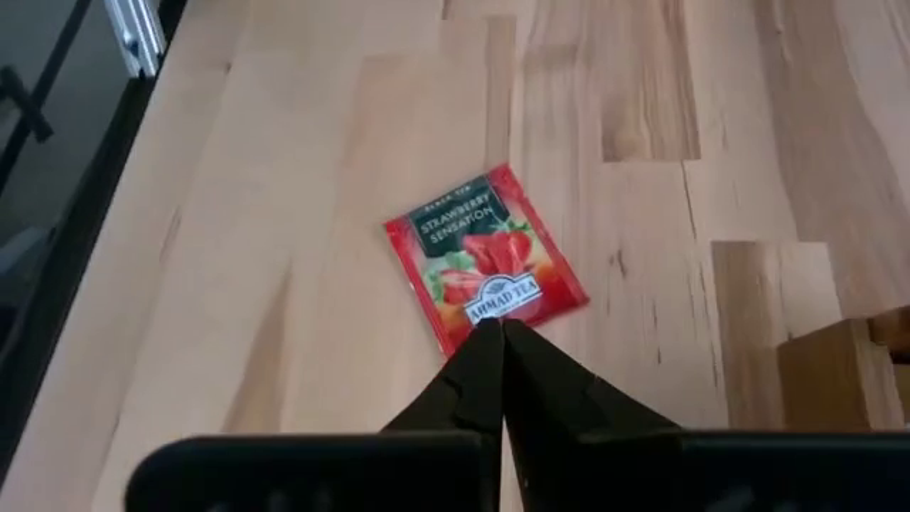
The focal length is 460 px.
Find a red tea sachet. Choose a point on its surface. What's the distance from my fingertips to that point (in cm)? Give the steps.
Where the fingertips would meet: pixel (509, 336), depth ~ 10.9 cm
Red tea sachet: pixel (488, 270), depth ~ 20.6 cm
Ahead = object depth - fingertip depth = 20.6 - 10.9 = 9.7 cm
Right of the fingertips ~ 0.0 cm
Down from the fingertips ~ -1.3 cm
Straight-line distance = sqrt(ahead**2 + right**2 + down**2) = sqrt(9.7**2 + 0.0**2 + (-1.3)**2) = 9.8 cm
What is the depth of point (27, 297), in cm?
24.8
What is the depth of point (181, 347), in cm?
22.2
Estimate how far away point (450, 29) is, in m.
0.263
